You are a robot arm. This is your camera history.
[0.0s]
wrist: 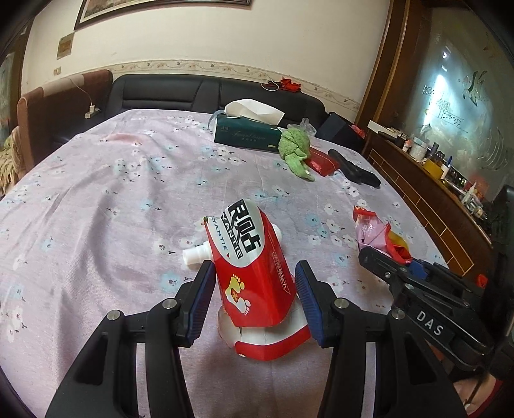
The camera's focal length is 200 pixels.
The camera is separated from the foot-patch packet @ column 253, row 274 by 91 mm.
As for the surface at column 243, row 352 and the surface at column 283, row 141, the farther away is the surface at column 283, row 141.
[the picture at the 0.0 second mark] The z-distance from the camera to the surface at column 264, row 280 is 89 mm.
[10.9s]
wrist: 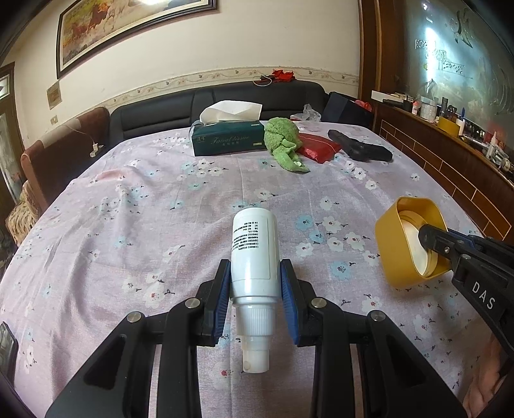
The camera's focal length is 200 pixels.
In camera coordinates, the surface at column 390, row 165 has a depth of 353 mm.
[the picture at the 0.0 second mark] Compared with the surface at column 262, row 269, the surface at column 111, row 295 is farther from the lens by 34 mm.
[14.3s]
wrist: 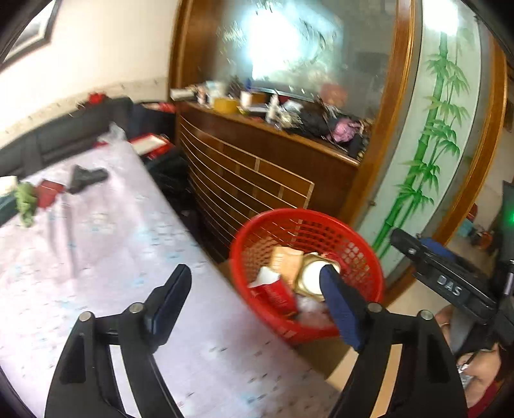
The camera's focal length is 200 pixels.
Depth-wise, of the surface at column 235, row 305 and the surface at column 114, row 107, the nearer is the surface at column 235, row 305.
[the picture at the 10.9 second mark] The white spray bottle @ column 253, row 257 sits 107 mm from the camera.
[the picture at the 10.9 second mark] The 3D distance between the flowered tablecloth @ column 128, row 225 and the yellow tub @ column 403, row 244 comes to 295 mm.
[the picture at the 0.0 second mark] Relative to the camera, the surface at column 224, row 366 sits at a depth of 113 mm.
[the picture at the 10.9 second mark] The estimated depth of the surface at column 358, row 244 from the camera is 195 mm.
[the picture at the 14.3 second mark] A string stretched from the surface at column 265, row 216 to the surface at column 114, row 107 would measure 1521 mm.
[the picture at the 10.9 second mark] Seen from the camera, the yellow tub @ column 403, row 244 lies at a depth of 102 mm.
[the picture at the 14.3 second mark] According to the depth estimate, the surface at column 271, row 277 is 265 mm from the camera.
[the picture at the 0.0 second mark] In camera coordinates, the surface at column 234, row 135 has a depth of 394 mm.
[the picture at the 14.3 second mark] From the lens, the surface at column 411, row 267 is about 390 mm away.
